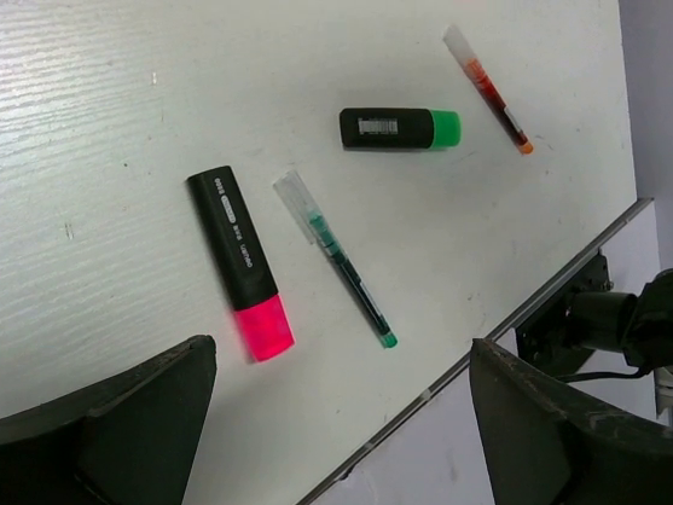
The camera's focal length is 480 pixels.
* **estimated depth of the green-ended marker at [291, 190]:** 27.5 cm
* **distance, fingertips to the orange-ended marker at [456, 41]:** 31.6 cm
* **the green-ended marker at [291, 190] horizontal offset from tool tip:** left 3.3 cm
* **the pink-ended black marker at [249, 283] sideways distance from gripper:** left 5.2 cm
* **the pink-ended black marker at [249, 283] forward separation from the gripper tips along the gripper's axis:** 8.1 cm
